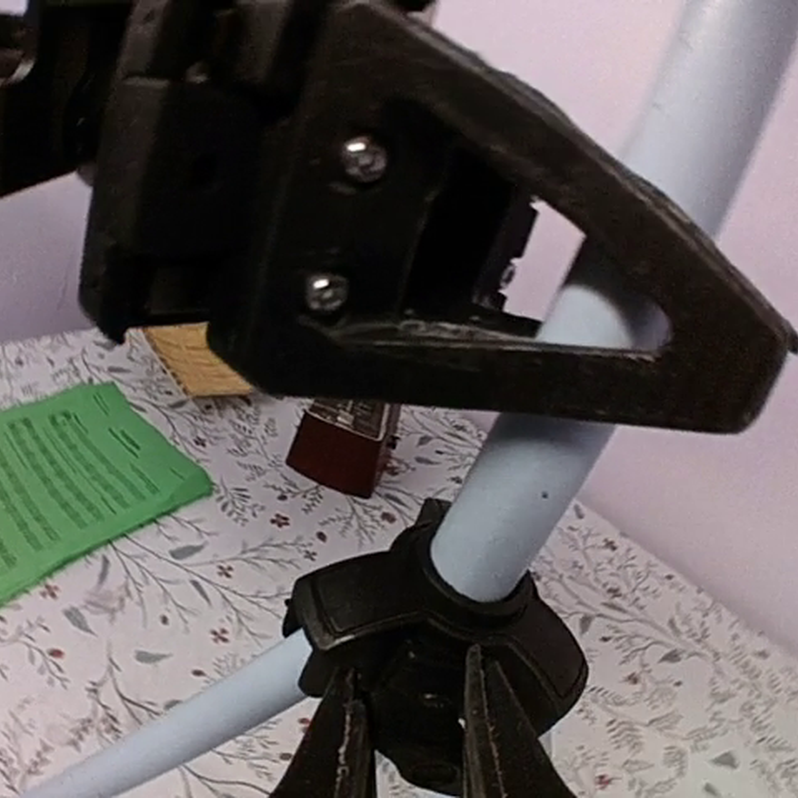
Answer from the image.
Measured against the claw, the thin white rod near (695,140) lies right.
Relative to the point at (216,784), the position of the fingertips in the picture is higher.
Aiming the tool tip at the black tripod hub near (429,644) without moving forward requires 0.2 centimetres right and 0.6 centimetres up.
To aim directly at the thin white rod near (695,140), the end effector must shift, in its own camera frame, up.
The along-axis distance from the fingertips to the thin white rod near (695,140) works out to 1.0 centimetres.
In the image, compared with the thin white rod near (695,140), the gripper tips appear lower.
